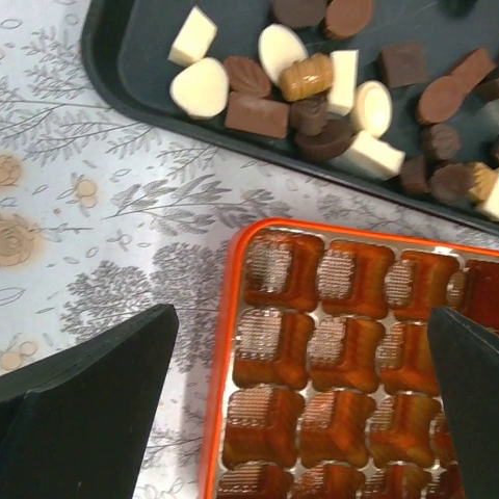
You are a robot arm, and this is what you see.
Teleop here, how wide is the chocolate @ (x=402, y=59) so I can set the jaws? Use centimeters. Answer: 3.0cm
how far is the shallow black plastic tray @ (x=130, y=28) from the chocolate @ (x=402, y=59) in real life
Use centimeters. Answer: 16.8cm
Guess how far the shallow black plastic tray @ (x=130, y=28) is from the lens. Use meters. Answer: 0.261m
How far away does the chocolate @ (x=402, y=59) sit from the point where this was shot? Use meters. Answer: 0.288m
